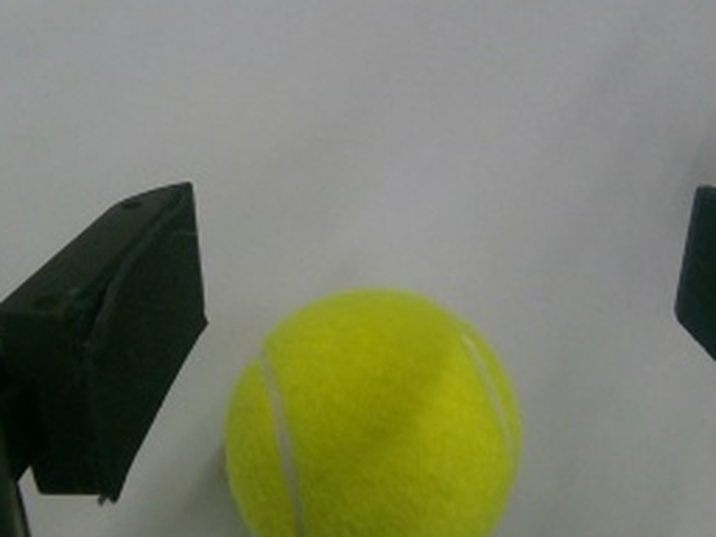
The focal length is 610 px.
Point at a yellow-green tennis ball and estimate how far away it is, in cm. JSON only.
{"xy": [376, 426], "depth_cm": 11.3}
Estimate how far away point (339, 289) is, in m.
0.19
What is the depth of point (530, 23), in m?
0.27
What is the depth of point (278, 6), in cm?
23.8
